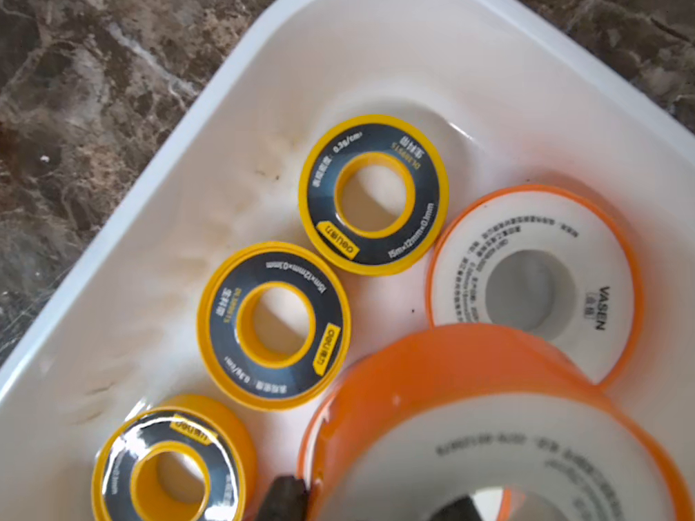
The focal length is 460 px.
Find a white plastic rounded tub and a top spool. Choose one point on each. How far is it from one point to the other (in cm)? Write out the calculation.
White plastic rounded tub: at (397, 36), depth ~ 14.8 cm
Top spool: at (370, 246), depth ~ 16.6 cm
Gap in the image plane ~ 6.3 cm
Depth gap = 16.6 - 14.8 = 1.8 cm
Distance = sqrt(gap in the image plane**2 + depth gap**2) = sqrt(6.3**2 + 1.8**2) = 6.6 cm
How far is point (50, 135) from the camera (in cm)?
19.6
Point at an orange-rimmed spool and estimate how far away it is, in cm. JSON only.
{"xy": [466, 410], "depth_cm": 7.6}
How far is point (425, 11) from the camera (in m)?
0.13
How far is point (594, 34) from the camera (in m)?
0.19
